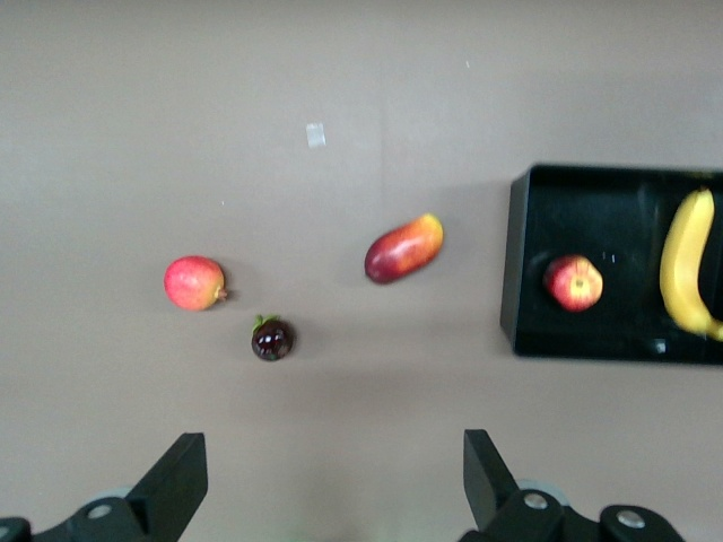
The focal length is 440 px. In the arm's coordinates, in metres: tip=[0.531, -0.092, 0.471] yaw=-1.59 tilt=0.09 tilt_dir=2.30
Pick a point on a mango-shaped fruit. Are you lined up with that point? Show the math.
Mango-shaped fruit: at (402, 248)
Where the gripper would land: (377, 274)
Error right in the image ≈ 0.033 m
Error up in the image ≈ 0.036 m
Image right, in the arm's axes = (cos(yaw), sin(yaw)) = (cos(-1.59), sin(-1.59)) = (-0.019, -1.000)
Image up, in the arm's axes = (-sin(yaw), cos(yaw)) = (1.000, -0.019)
Move = error right × image right + error up × image up = 0.033 × (-0.019, -1.000) + 0.036 × (1.000, -0.019) = (0.035, -0.034) m
Target = tip + move = (0.531, -0.092) + (0.035, -0.034) = (0.566, -0.126) m
Length of the move = √(0.035² + (-0.034)²) = 0.049 m
Lined up (within 0.02 m)? 0.049 ≥ 0.02, so no
